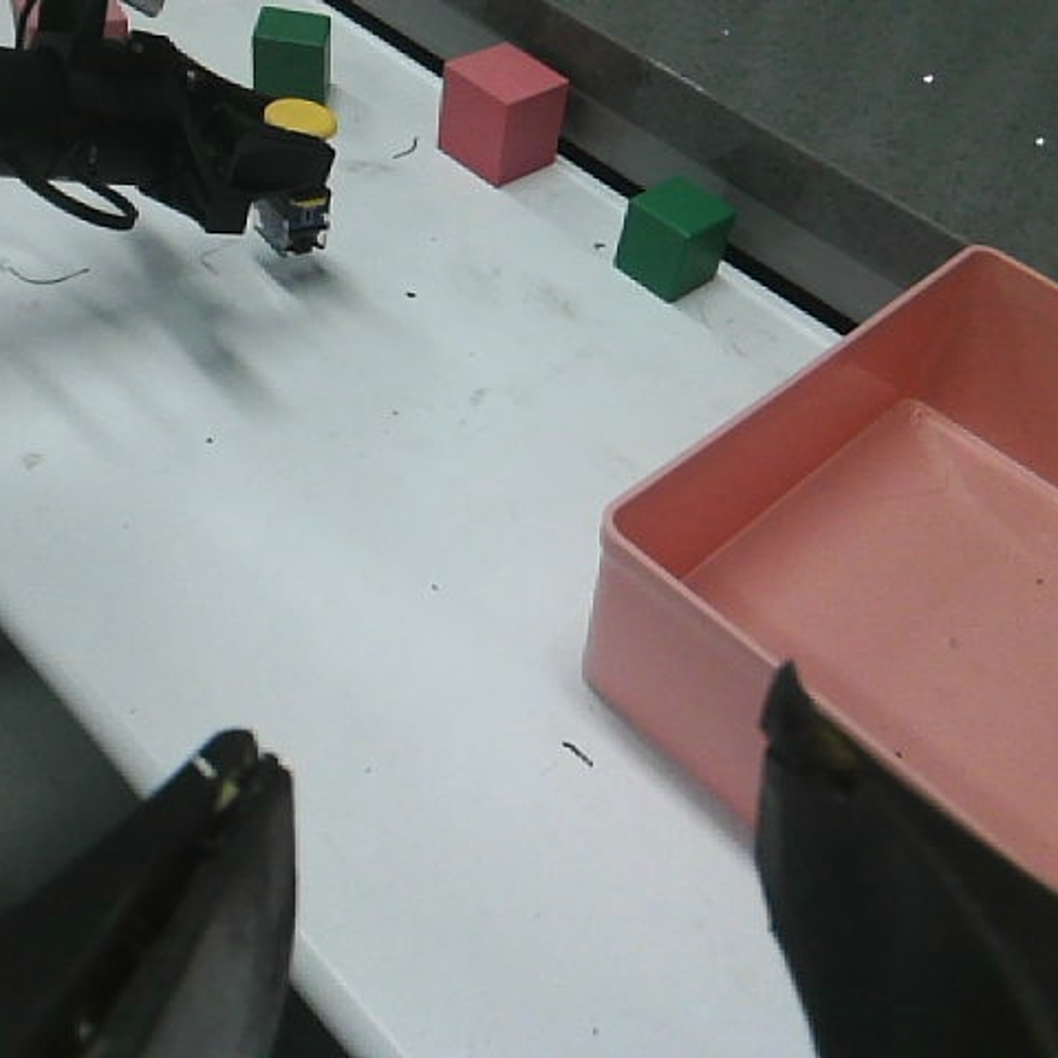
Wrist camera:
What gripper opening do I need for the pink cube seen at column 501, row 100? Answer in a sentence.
In reality, the pink cube seen at column 501, row 100 is 8 centimetres wide.

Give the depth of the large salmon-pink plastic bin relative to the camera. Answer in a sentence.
The large salmon-pink plastic bin sits 57 centimetres from the camera.

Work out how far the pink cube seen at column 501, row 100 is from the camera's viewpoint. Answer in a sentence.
The camera sees the pink cube seen at column 501, row 100 at a depth of 69 centimetres.

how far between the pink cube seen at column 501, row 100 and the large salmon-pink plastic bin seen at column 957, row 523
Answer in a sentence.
The pink cube seen at column 501, row 100 and the large salmon-pink plastic bin seen at column 957, row 523 sit about 37 centimetres from each other.

